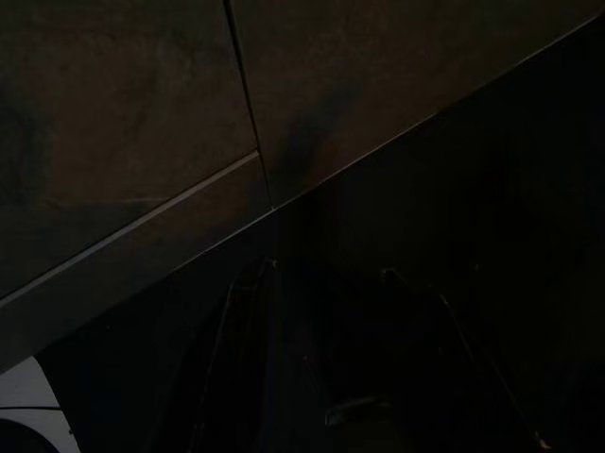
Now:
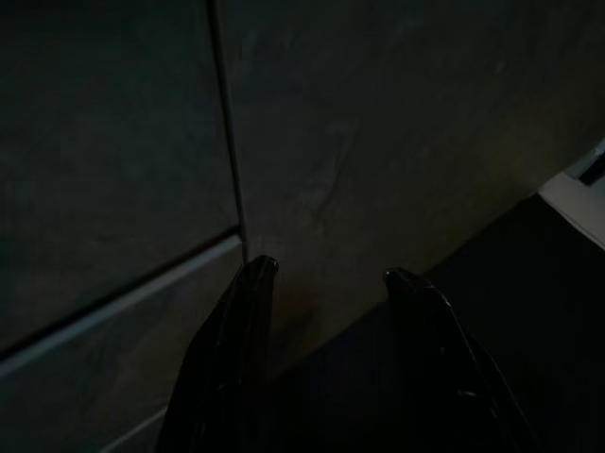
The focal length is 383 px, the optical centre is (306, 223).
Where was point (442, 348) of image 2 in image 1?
on the gripper
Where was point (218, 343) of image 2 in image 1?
on the gripper
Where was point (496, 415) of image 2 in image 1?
on the gripper
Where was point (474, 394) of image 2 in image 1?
on the gripper
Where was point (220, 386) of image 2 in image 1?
on the gripper
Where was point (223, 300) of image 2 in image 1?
on the gripper
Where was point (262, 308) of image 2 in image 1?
on the gripper
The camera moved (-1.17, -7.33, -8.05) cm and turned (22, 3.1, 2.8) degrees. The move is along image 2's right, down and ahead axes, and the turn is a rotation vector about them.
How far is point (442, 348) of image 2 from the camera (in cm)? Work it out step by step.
In image 1: it moves with the camera, so can't triangulate
Estimated depth ≈ 7.5 cm
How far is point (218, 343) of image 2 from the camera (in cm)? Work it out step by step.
In image 1: it moves with the camera, so can't triangulate
Estimated depth ≈ 7.6 cm
